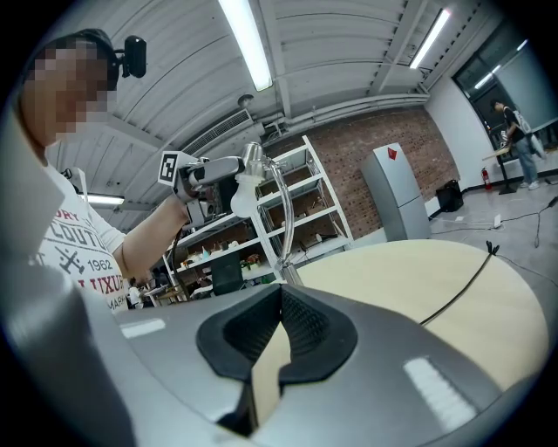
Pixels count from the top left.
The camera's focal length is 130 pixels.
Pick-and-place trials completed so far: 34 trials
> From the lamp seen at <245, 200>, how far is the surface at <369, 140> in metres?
2.80
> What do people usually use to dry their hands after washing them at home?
A towel
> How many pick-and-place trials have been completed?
34 trials
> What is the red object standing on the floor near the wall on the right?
A fire extinguisher
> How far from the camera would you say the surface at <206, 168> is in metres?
0.19
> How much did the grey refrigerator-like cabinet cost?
Can't tell from the photo
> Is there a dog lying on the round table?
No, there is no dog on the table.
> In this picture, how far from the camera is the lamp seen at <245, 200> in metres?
0.22
